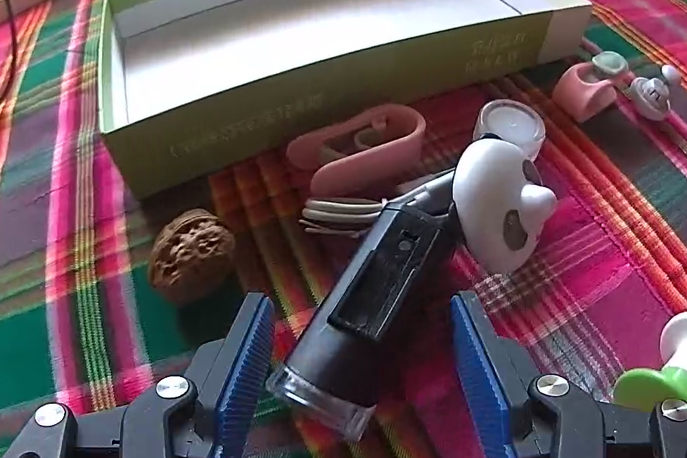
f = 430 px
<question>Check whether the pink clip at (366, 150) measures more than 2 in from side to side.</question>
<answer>no</answer>
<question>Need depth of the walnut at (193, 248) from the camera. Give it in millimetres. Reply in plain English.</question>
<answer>The walnut at (193, 248) has a depth from the camera of 117 mm.</answer>
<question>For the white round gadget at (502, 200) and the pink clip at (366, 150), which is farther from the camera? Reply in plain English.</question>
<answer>Out of the white round gadget at (502, 200) and the pink clip at (366, 150), the one further from the camera is the pink clip.</answer>
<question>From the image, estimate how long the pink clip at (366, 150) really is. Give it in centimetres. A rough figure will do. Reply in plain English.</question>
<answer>Judging from the image, the pink clip at (366, 150) is about 4 cm long.</answer>
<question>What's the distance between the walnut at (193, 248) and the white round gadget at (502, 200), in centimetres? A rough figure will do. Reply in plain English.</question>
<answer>The direct distance between the walnut at (193, 248) and the white round gadget at (502, 200) works out to 9 cm.</answer>
